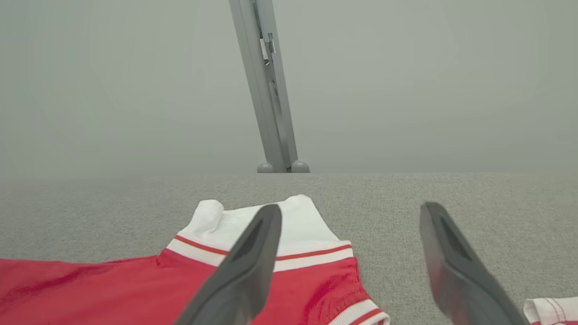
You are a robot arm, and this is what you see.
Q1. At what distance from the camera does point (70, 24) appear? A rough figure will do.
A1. 30 inches from the camera.

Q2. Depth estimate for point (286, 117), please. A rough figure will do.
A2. Estimated at 29 inches.

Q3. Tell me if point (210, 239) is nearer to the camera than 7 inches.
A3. no

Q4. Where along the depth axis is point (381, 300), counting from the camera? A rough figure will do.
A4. Point (381, 300) sits about 9 inches away.

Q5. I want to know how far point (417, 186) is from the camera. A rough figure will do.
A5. I'd say 15 inches.

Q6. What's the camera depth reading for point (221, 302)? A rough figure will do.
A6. Close to 3 inches.

